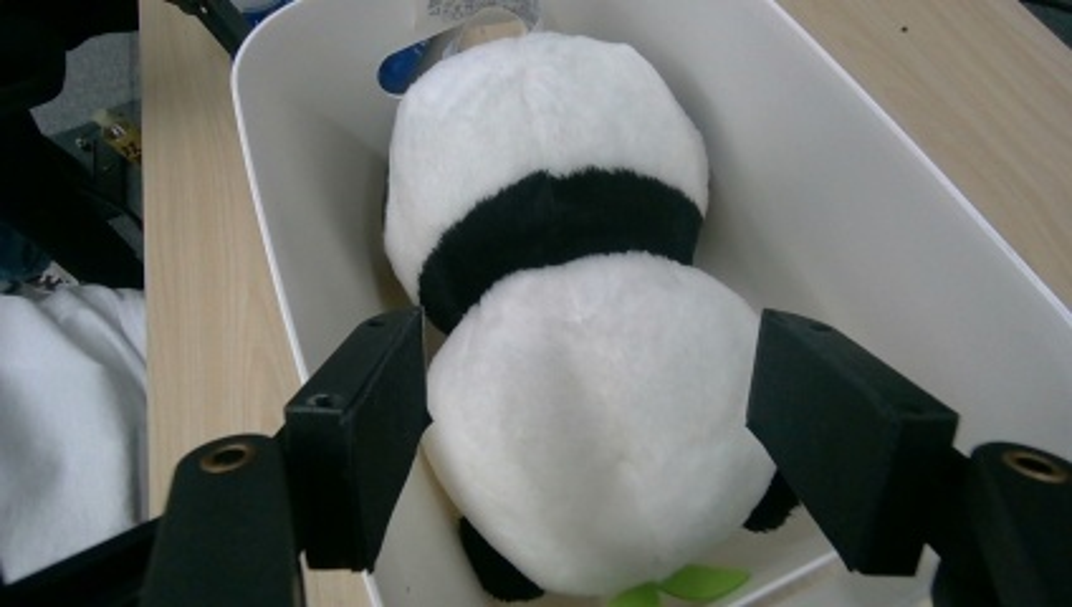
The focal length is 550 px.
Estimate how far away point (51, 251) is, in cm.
52.9
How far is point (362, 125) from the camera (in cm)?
26.4
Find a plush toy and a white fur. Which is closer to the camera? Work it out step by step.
Plush toy: at (605, 469), depth ~ 16.9 cm
White fur: at (549, 102), depth ~ 20.1 cm
Comparison: 16.9 < 20.1
Closer to the camera: plush toy
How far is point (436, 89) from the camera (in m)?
0.217
